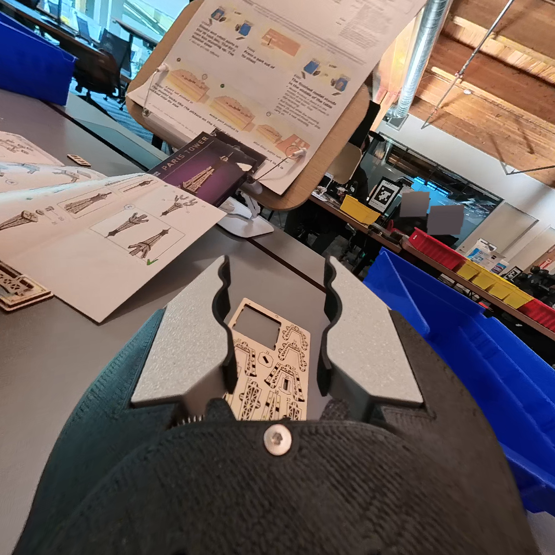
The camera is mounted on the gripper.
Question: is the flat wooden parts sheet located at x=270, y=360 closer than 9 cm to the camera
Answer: no

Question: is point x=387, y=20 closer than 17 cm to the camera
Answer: no

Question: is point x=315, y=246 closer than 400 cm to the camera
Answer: yes

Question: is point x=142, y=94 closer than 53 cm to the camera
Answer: yes

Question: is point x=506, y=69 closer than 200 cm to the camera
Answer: no

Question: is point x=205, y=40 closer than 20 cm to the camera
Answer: no

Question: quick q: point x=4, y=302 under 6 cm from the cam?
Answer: no

